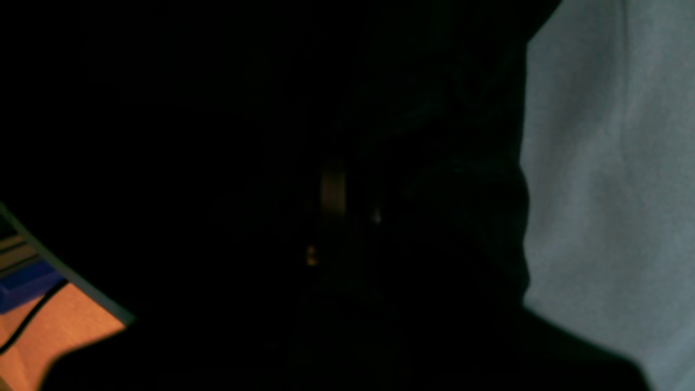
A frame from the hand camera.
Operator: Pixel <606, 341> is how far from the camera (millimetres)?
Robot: around 167 millimetres
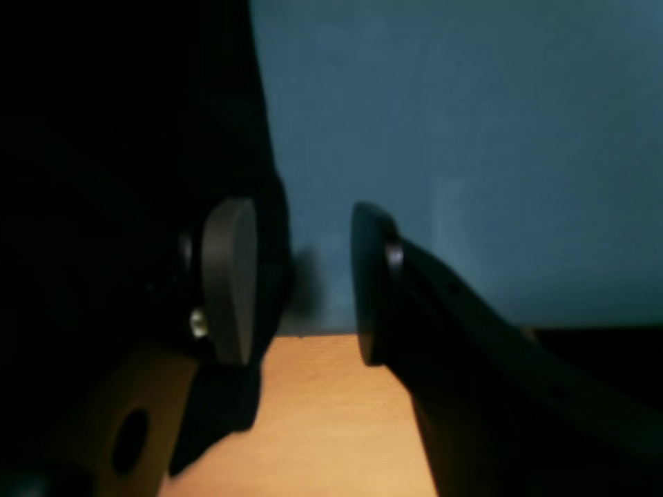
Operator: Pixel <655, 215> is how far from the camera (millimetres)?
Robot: around 141 millimetres
